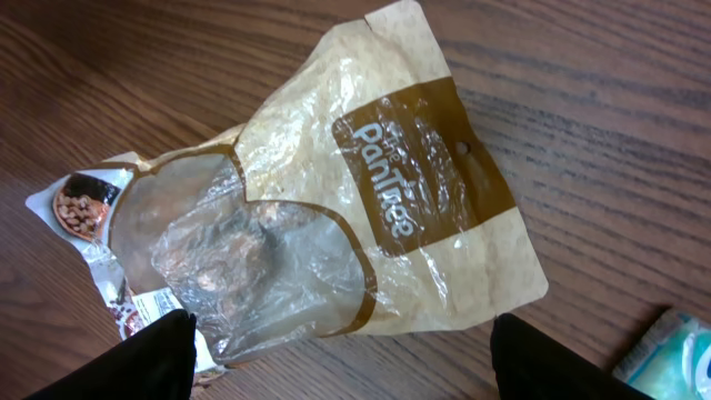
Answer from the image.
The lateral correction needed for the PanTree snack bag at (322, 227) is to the left.
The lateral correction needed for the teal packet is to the right.
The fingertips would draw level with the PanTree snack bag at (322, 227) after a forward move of 7.9 centimeters.
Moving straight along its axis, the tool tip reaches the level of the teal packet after 2.7 centimeters.
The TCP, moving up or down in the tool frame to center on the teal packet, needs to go 4.4 centimeters down.
